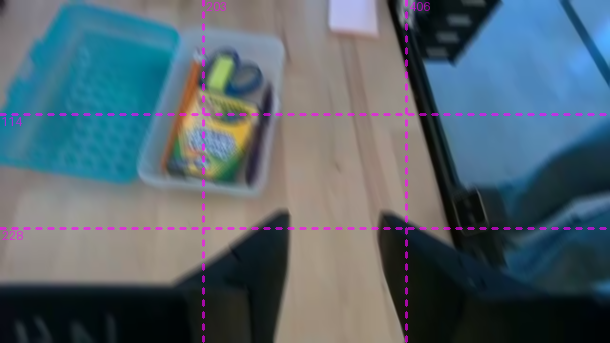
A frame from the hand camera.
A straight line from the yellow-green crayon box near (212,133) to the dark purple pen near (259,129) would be two inches long.
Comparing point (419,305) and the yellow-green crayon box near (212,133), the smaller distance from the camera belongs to point (419,305).
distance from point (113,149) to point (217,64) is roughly six inches
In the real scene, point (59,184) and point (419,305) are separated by fifteen inches, point to point.
